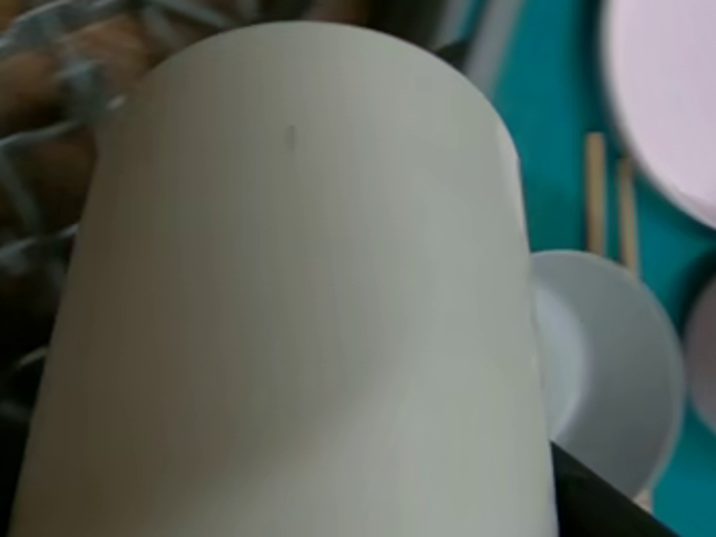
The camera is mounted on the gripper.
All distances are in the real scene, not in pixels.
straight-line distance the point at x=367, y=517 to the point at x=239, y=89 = 5.6 centimetres
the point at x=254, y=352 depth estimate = 7.1 centimetres
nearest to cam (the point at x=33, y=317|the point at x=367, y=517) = the point at x=367, y=517
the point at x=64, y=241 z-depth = 25.1 centimetres
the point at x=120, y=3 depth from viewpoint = 24.7 centimetres
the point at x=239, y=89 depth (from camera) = 8.9 centimetres
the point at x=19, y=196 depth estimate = 24.4 centimetres
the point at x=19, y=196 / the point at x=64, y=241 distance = 2.4 centimetres
